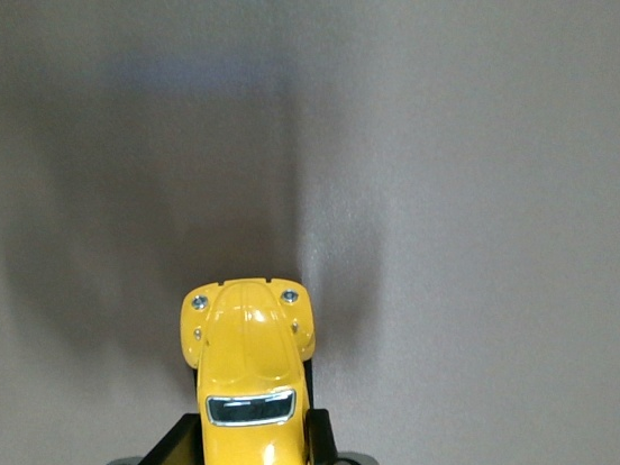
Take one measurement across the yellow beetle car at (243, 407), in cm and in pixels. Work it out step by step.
Actual span ≈ 3.5 cm
Edges: (199, 407), (308, 407)
Span in the image = 308 - 199 = 109 px
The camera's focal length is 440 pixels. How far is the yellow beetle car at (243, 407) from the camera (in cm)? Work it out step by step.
Distance from the camera = focal length × actual span / span in the image = 440 × 3.5 / 109 = 14.1 cm
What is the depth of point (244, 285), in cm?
14.6
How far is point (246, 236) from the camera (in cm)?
16.0
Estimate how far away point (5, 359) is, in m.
0.167
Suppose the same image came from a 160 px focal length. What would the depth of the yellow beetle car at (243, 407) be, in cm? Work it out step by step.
Distance from the camera = focal length × actual span / span in the image = 160 × 3.5 / 109 = 5.1 cm
